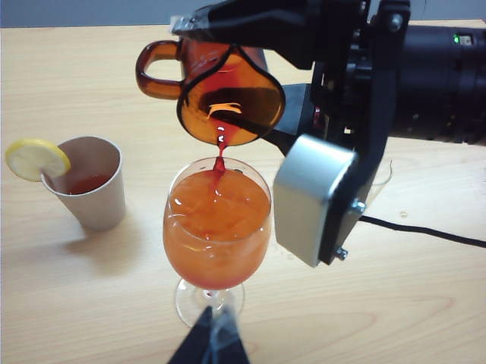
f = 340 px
Query: Were the beige paper cup dragged directly away from the gripper, would it drift right or left in this view?
(A) left
(B) right
Result: (A)
Query: To bring the beige paper cup to the middle of the view, should the image content be dragged right or left?
(A) left
(B) right
Result: (B)
